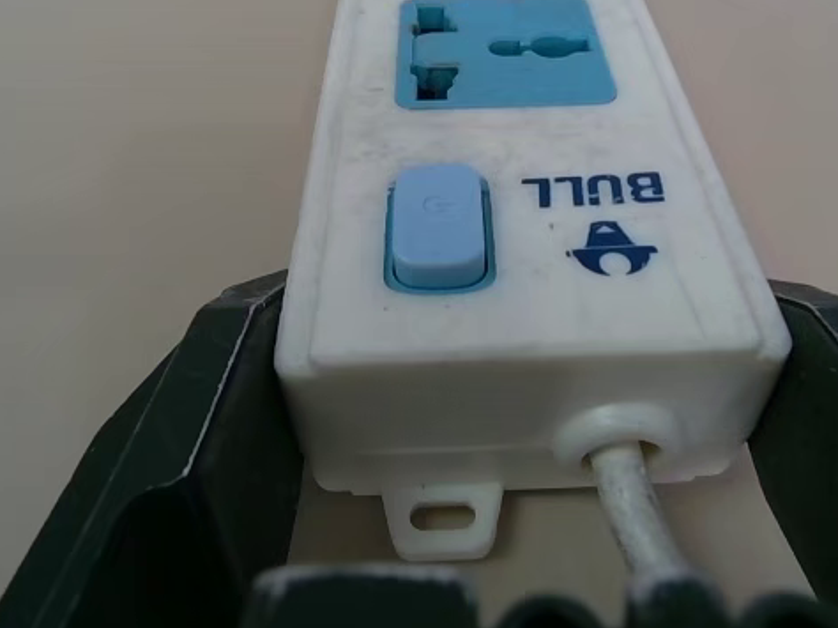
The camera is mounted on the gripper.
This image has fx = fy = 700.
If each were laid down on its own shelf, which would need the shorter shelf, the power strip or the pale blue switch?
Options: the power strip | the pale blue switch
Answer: the pale blue switch
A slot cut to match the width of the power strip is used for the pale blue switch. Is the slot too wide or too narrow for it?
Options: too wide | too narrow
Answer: too wide
